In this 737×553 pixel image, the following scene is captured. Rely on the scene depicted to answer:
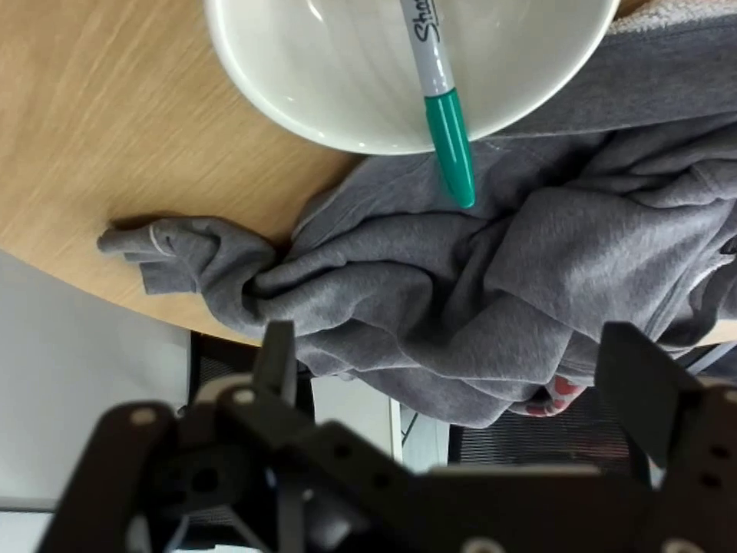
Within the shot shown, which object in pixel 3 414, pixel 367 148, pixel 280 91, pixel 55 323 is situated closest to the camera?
pixel 280 91

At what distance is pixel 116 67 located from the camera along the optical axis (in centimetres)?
26.4

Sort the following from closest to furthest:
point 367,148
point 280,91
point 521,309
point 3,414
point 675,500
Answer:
point 675,500
point 280,91
point 367,148
point 521,309
point 3,414

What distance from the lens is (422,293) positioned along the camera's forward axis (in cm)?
41.8

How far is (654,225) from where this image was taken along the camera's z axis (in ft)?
0.946

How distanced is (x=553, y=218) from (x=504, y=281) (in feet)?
0.159

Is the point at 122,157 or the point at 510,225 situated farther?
the point at 510,225

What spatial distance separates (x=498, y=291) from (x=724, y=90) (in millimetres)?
163

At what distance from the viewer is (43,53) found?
0.835 feet

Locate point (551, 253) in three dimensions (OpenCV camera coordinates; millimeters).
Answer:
(103, -13, 324)

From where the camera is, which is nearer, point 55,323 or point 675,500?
point 675,500

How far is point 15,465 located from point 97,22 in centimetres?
120.9

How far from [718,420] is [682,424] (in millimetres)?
16

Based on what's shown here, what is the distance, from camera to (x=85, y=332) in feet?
4.321

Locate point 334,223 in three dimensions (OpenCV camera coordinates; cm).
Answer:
(-2.3, -3.6, 38.1)

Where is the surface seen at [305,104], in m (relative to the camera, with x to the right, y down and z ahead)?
(-0.024, -0.067, 0.217)

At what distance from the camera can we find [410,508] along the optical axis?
0.078 meters

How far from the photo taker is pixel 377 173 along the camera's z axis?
33.8 cm

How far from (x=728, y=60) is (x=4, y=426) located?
1.350 metres

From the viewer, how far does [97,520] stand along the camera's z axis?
80mm

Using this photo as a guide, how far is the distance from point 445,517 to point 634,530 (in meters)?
0.031

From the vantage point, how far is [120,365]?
135.2 centimetres

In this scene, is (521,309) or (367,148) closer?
(367,148)
